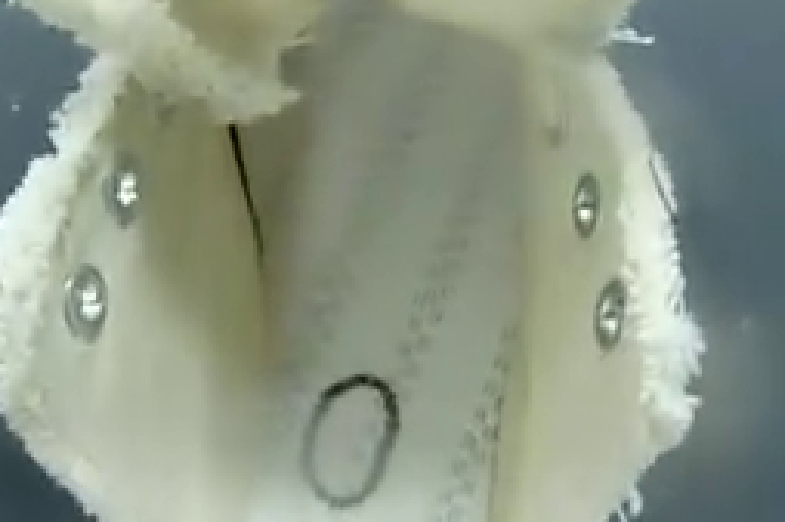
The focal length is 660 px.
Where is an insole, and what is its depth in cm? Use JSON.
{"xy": [387, 174], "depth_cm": 17.5}
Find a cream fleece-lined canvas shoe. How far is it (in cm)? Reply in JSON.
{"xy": [332, 319], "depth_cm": 17.0}
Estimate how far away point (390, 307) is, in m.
0.170
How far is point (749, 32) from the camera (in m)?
0.182
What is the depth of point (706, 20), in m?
0.182
